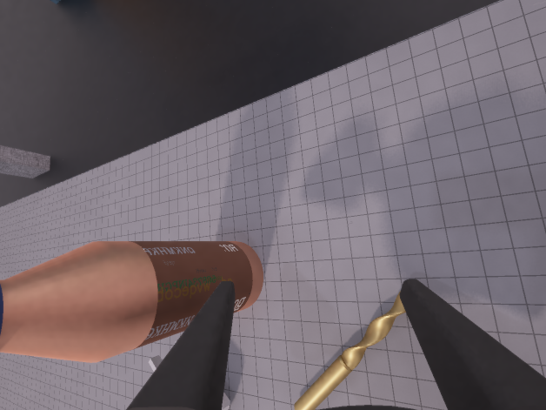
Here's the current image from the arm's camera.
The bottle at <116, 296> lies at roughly 4.5 inches from the camera.
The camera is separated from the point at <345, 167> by 7.4 inches.
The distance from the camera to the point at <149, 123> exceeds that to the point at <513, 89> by 49.6 inches.
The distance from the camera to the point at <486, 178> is 5.8 inches.
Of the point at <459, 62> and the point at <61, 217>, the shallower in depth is the point at <459, 62>.
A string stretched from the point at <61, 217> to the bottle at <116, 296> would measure 14.5 inches.
